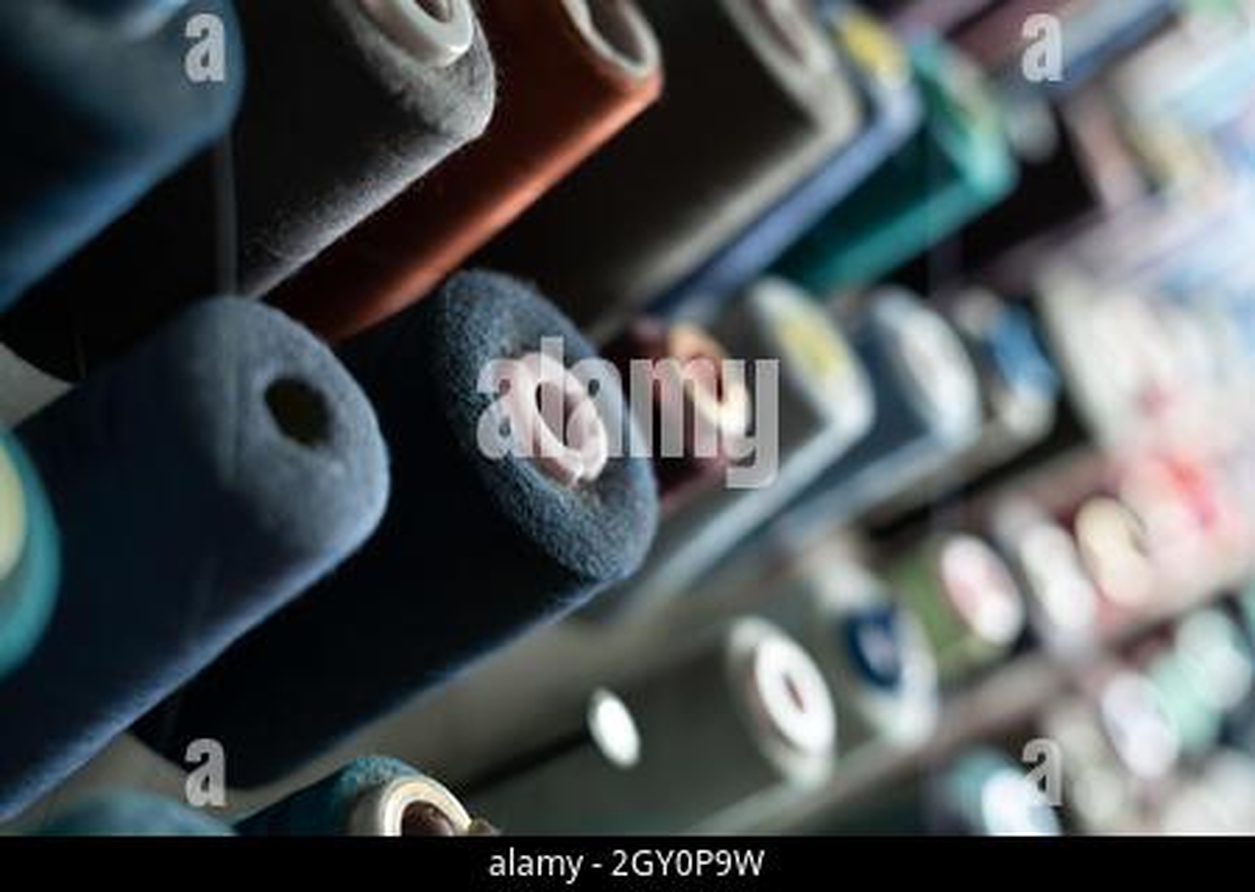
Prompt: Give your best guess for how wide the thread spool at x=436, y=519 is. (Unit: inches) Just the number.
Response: 2.2

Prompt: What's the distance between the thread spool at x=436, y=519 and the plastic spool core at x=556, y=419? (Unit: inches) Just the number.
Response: 1.2

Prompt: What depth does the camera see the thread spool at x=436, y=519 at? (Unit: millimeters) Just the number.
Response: 395

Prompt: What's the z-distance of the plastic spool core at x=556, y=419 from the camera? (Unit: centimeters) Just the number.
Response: 41.0

